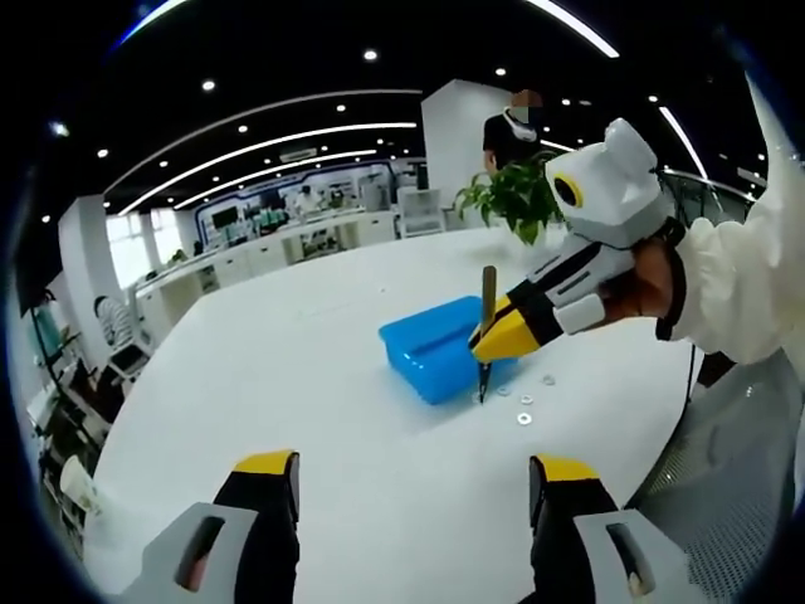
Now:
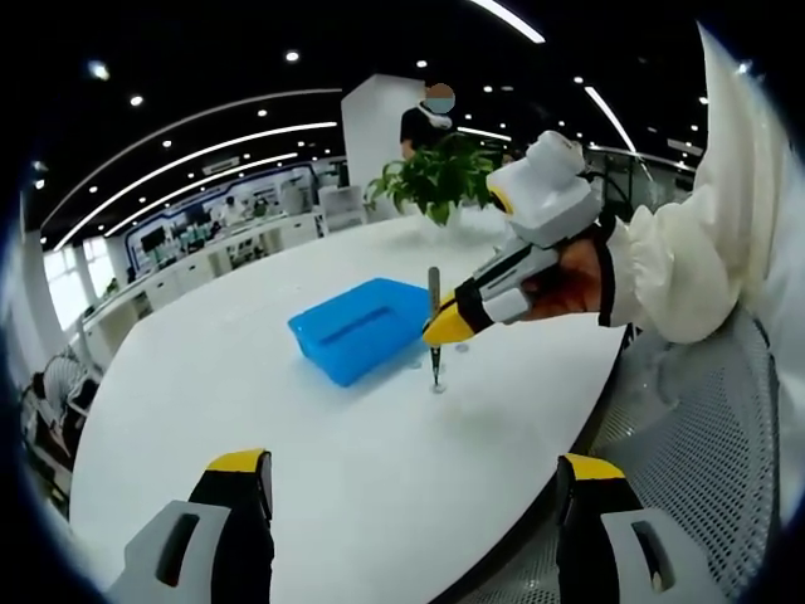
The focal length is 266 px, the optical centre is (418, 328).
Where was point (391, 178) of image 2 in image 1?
[481, 190]
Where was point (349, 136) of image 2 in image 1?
[428, 139]
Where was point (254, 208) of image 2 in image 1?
[331, 199]
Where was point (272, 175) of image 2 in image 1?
[349, 169]
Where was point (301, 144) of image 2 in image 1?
[380, 141]
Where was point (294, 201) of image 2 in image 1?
[372, 198]
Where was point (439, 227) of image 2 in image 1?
[526, 245]
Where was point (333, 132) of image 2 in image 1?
[413, 133]
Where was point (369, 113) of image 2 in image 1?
[449, 118]
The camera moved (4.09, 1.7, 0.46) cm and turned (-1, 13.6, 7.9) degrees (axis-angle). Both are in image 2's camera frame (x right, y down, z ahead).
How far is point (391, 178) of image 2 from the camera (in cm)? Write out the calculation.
In image 1: (481, 190)
Lens distortion: too large to triangulate
Estimated depth ~ 71.1 cm
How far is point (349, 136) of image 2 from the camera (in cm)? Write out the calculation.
In image 1: (428, 139)
Lens distortion: too large to triangulate
Estimated depth ~ 293.4 cm
